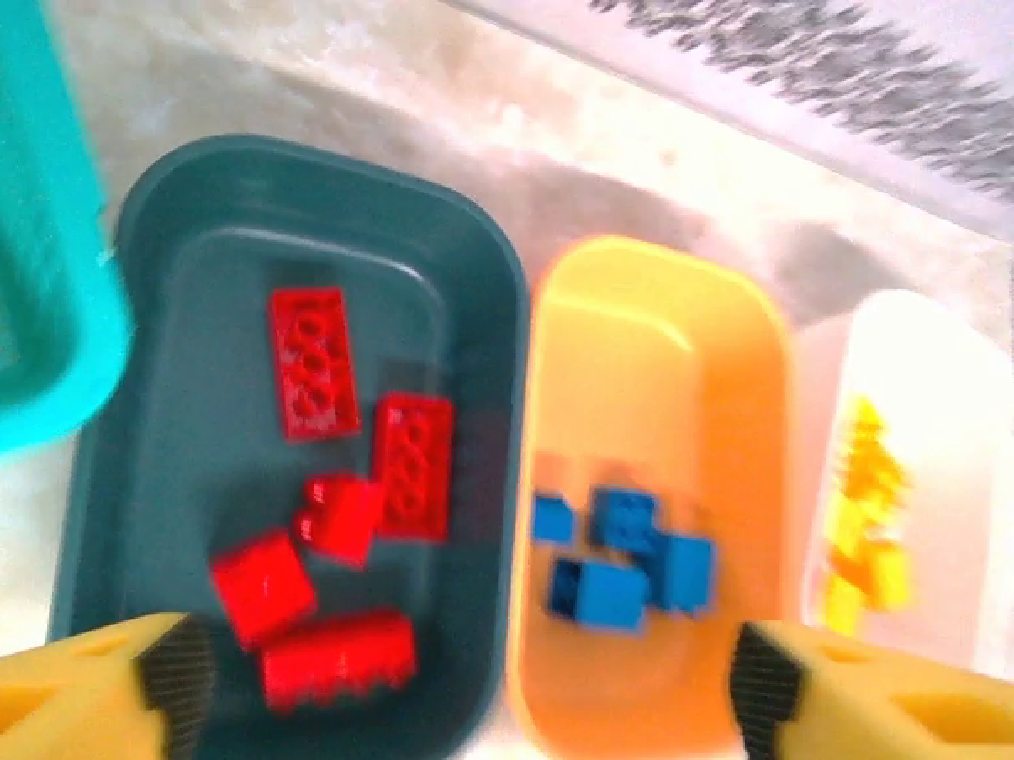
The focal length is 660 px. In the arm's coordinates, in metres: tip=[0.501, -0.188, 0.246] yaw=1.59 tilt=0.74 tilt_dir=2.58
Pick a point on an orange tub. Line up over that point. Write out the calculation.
Orange tub: at (661, 387)
Spot straight below the gripper: (256, 558)
Offset right in the picture ≈ 0.235 m
Offset up in the picture ≈ 0.093 m
Picture right, in the arm's axes = (cos(yaw), sin(yaw)) = (cos(1.59), sin(1.59)) = (-0.019, 1.000)
Picture up, in the arm's axes = (-sin(yaw), cos(yaw)) = (-1.000, -0.019)
Move = offset right · picture right + offset up · picture up = 0.235 · (-0.019, 1.000) + 0.093 · (-1.000, -0.019) = (-0.097, 0.233) m
Goal = tip + move = (0.501, -0.188) + (-0.097, 0.233) = (0.404, 0.045) m
Distance to move = √((-0.097)² + 0.233²) = 0.252 m
Lined up to begin with (within 0.02 m)? 0.252 ≥ 0.02, so no
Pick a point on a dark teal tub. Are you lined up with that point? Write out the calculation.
Dark teal tub: at (207, 337)
Spot straight below the gripper: (256, 558)
Offset right in the picture ≈ -0.020 m
Offset up in the picture ≈ 0.094 m
Picture right, in the arm's axes = (cos(yaw), sin(yaw)) = (cos(1.59), sin(1.59)) = (-0.019, 1.000)
Picture up, in the arm's axes = (-sin(yaw), cos(yaw)) = (-1.000, -0.019)
Move = offset right · picture right + offset up · picture up = -0.020 · (-0.019, 1.000) + 0.094 · (-1.000, -0.019) = (-0.094, -0.022) m
Goal = tip + move = (0.501, -0.188) + (-0.094, -0.022) = (0.407, -0.210) m
Distance to move = √((-0.094)² + (-0.022)²) = 0.097 m
Lined up (within 0.02 m)? 0.097 ≥ 0.02, so no
